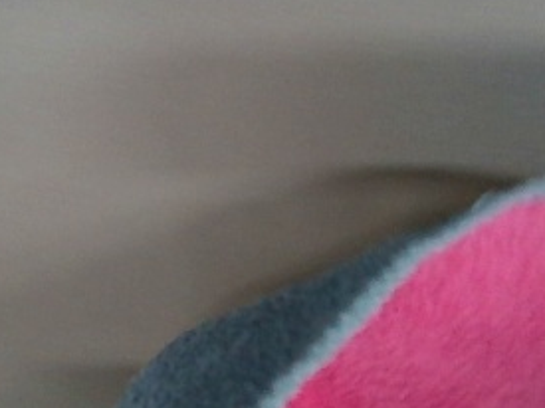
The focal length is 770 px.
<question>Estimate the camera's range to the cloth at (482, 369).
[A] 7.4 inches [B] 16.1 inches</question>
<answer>A</answer>
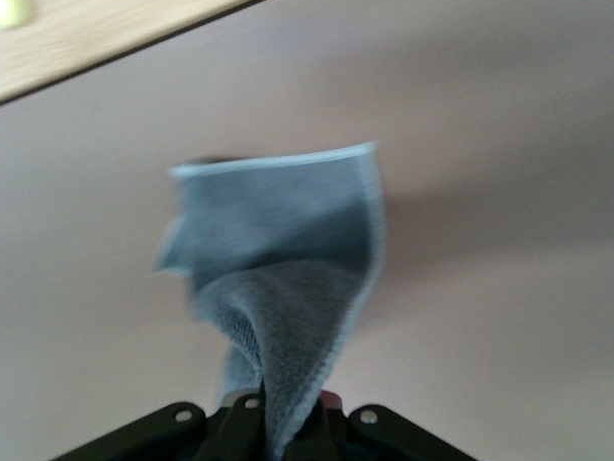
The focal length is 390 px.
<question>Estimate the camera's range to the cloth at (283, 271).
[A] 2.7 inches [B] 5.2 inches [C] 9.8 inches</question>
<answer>C</answer>
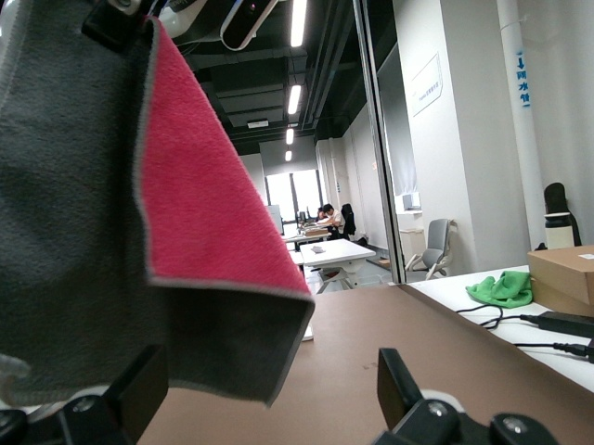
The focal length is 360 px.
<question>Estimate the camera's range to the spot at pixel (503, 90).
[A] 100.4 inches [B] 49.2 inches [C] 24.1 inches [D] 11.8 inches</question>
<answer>A</answer>
